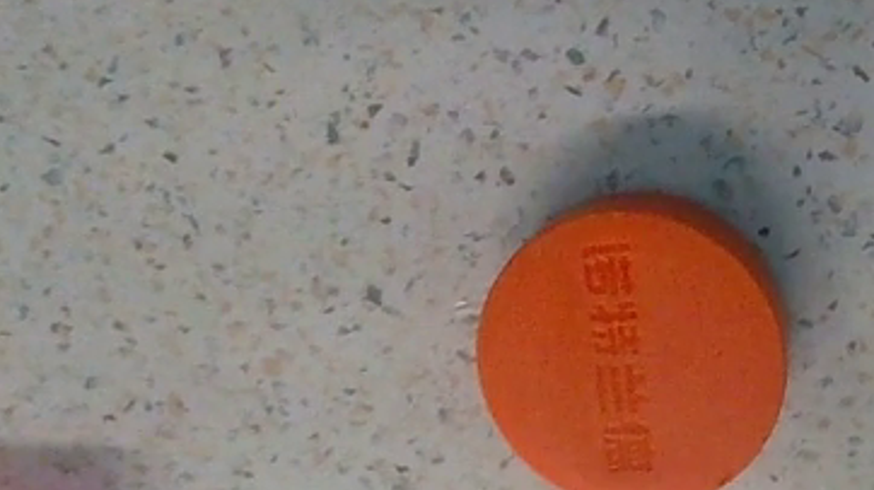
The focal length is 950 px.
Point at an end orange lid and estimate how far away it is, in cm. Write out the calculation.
Position in the image: (631, 329)
Edge pixels: (479, 351), (785, 351)
Size in pixels = 785 − 479 = 306 px
True size ≈ 4.9 cm
Distance from the camera = focal length × true size / size in pixels = 950 × 4.9 / 306 = 15.2 cm
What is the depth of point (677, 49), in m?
0.160
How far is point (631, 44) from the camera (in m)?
0.162
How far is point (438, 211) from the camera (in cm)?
17.3
